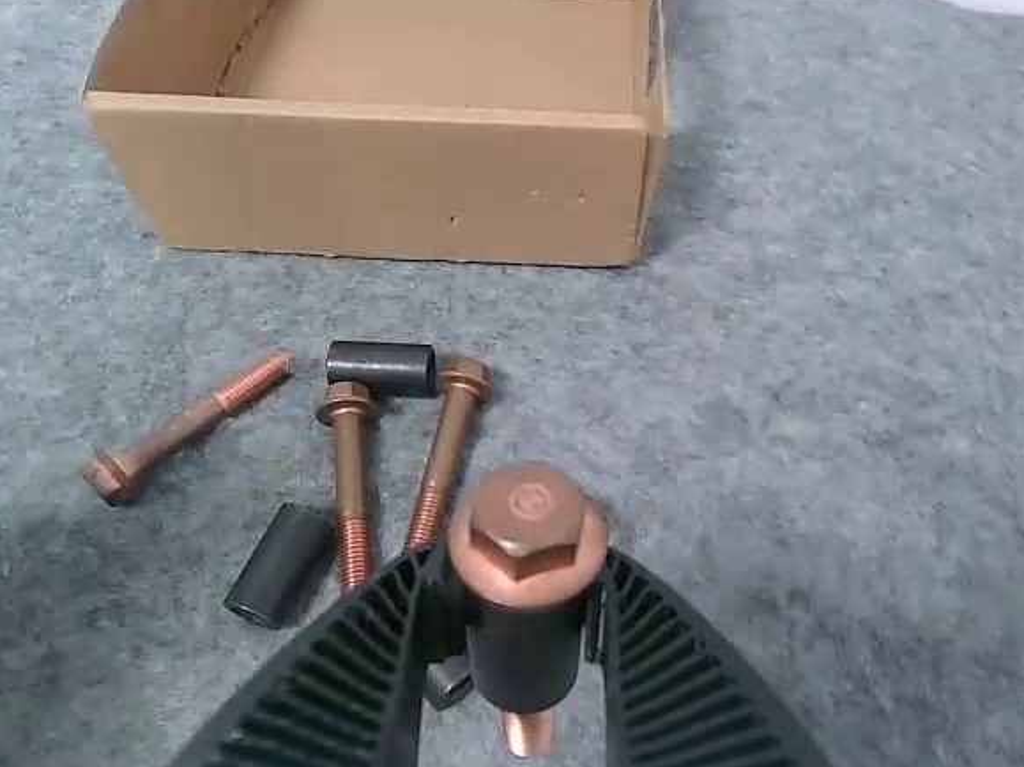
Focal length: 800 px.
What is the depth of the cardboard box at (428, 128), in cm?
25.9
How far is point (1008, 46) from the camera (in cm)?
38.1
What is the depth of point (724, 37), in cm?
38.8
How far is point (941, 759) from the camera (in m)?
0.219
